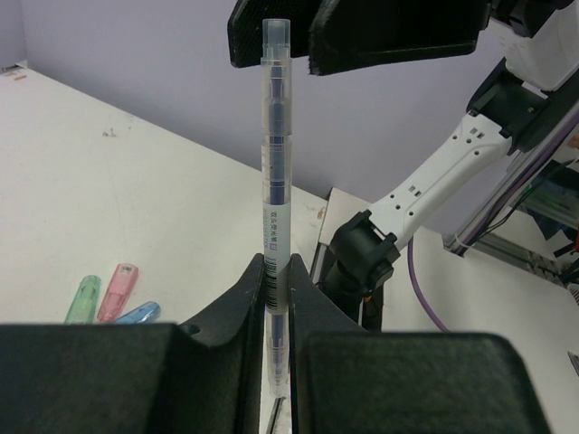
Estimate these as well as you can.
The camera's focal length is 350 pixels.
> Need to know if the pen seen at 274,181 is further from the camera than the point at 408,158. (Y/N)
N
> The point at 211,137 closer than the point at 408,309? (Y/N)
N
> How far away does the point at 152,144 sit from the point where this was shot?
68.9 cm
